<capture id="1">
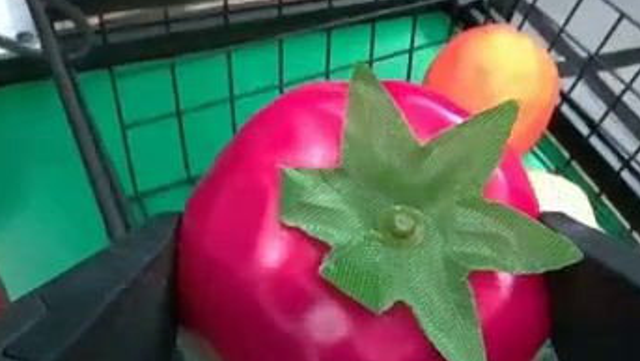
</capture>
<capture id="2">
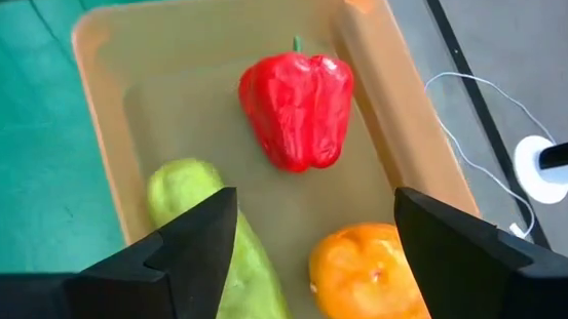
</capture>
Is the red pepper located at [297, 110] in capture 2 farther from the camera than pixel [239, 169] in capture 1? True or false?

True.

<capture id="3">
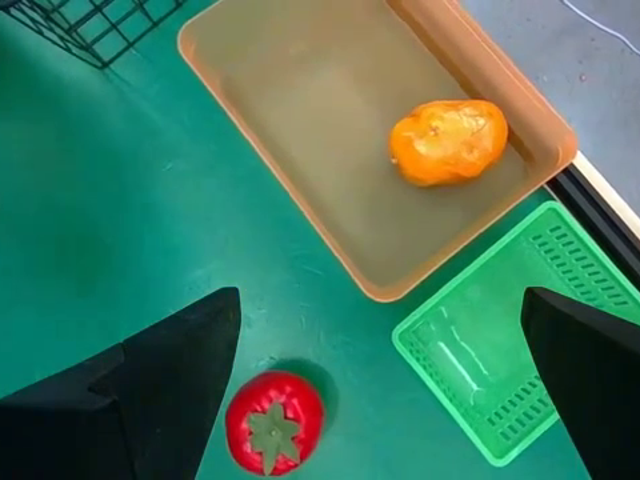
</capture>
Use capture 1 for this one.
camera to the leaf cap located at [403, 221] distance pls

8.9 centimeters.

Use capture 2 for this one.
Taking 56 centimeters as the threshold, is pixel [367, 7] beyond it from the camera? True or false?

False.

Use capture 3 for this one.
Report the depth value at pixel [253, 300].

35.9 centimeters.

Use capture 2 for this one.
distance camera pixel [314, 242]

23.4 centimeters.

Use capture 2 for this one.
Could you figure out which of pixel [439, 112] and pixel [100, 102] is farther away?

Pixel [439, 112].

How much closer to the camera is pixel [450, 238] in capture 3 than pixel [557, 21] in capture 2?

137.0 centimeters.

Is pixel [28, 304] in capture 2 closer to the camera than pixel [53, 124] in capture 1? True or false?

True.

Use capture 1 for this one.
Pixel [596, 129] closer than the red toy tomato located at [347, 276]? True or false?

False.

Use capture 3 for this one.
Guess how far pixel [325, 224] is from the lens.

36.4 centimeters.

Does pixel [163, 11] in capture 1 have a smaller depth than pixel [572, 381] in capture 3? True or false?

False.

